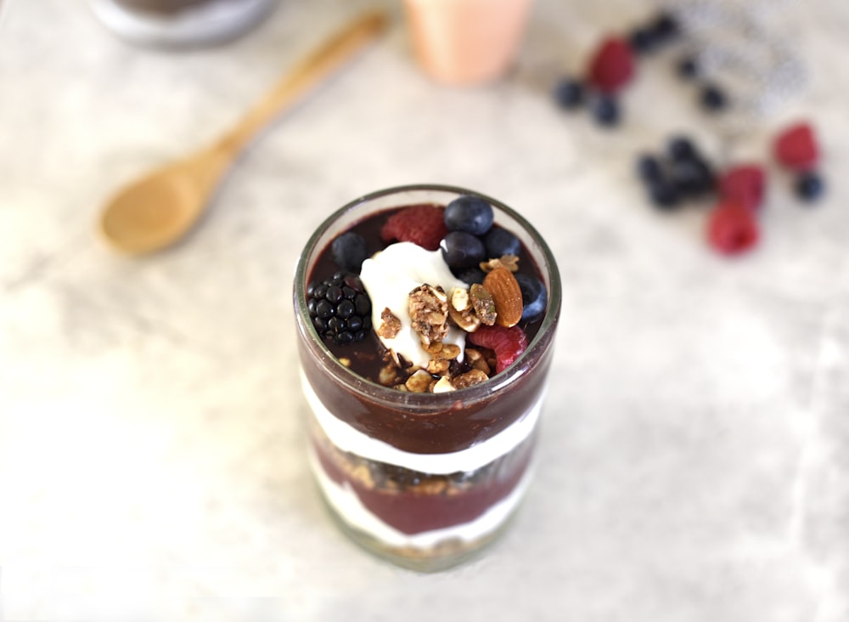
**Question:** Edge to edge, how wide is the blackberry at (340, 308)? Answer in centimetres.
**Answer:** The real width of the blackberry at (340, 308) is roughly 2.1 centimetres.

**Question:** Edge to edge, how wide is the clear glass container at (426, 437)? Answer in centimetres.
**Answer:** The real width of the clear glass container at (426, 437) is roughly 7.5 centimetres.

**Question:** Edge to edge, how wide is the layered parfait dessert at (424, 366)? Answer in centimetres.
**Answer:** The real width of the layered parfait dessert at (424, 366) is roughly 7.7 centimetres.

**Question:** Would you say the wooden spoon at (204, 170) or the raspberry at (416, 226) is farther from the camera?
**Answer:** Of the wooden spoon at (204, 170) and the raspberry at (416, 226), the camera is farther from the wooden spoon.

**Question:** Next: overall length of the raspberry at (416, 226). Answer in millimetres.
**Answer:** Physically, the raspberry at (416, 226) is about 21 millimetres in length.

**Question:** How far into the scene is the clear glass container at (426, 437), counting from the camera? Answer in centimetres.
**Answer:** The clear glass container at (426, 437) appears at a camera distance of 42.5 centimetres.

